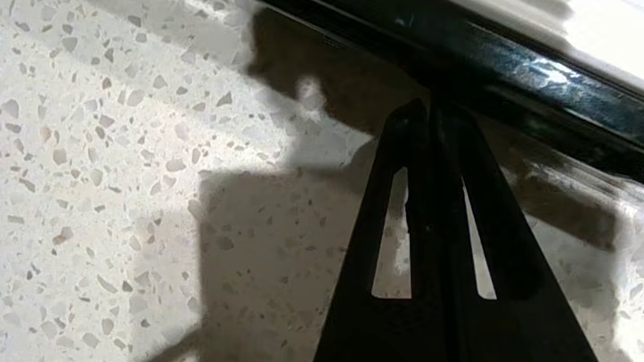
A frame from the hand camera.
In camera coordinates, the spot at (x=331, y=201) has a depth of 16.3 cm.
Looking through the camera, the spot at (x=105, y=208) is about 17.4 cm away.
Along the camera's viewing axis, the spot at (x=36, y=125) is 17.6 cm out.
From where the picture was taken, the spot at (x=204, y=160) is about 16.9 cm away.
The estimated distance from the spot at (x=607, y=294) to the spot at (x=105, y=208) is 14.3 cm.
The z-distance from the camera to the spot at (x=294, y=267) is 16.6 cm.
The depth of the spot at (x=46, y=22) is 17.4 cm.
